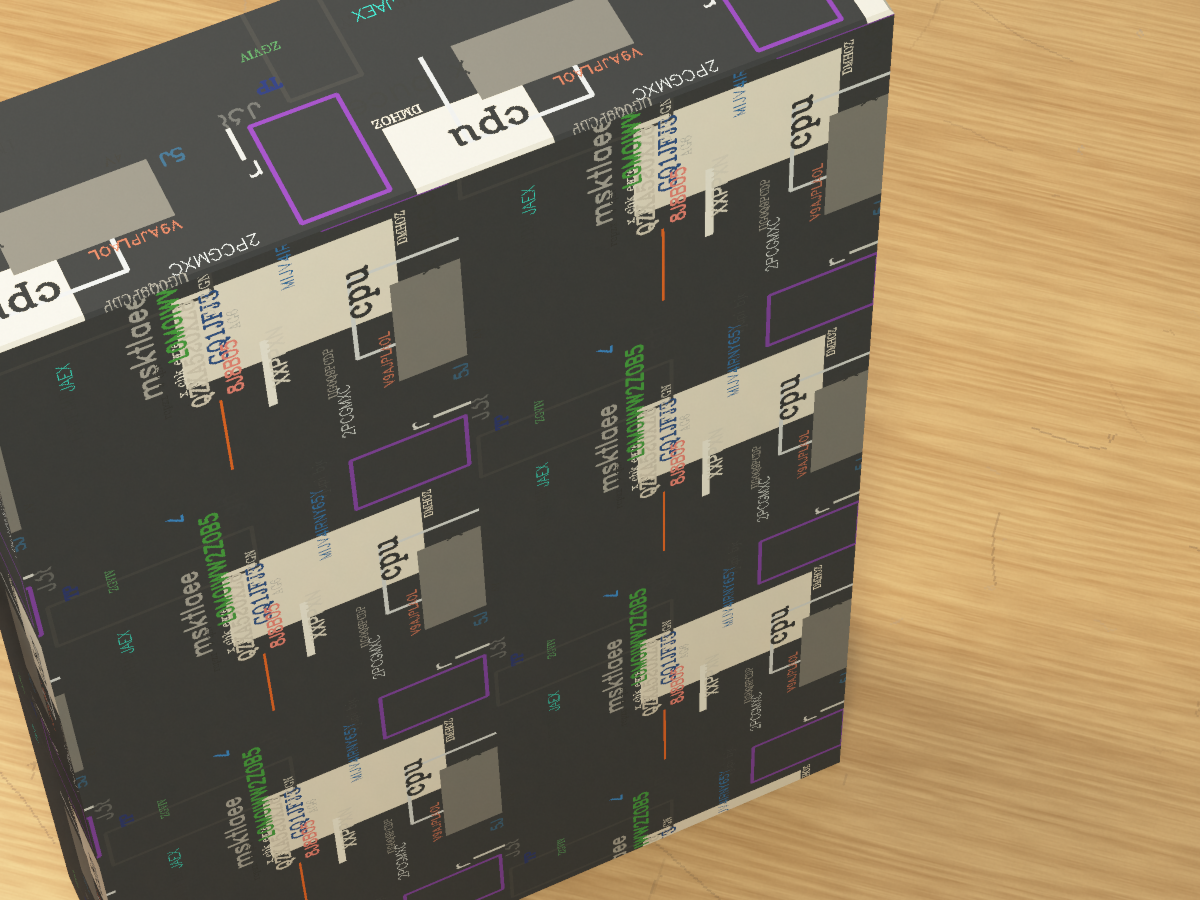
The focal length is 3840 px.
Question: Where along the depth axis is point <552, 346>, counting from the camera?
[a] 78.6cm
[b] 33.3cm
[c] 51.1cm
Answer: [a]

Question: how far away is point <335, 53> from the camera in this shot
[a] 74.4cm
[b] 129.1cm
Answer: [a]

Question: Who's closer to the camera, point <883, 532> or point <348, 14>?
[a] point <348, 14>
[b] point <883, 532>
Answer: [a]

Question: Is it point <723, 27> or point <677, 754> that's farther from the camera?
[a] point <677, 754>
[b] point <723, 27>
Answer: [a]

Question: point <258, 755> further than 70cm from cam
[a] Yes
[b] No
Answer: [a]

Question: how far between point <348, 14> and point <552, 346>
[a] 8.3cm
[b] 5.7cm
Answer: [a]

